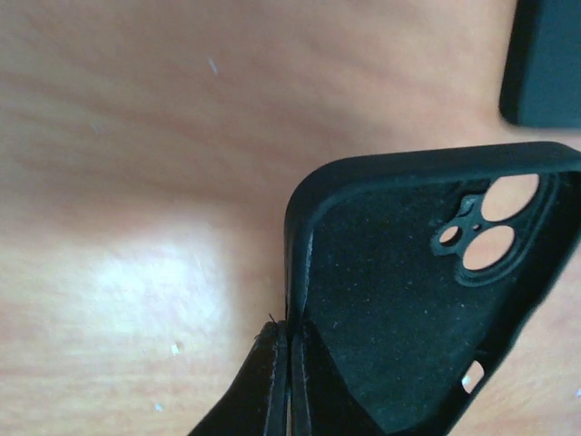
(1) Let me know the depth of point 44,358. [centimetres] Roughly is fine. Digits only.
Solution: 13
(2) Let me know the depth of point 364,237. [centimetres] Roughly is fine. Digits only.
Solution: 11
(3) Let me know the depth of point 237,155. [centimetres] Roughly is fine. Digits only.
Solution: 13
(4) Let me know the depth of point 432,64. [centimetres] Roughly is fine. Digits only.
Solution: 15
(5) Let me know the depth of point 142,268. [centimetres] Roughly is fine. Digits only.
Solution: 13
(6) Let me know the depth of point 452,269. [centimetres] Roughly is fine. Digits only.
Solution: 14
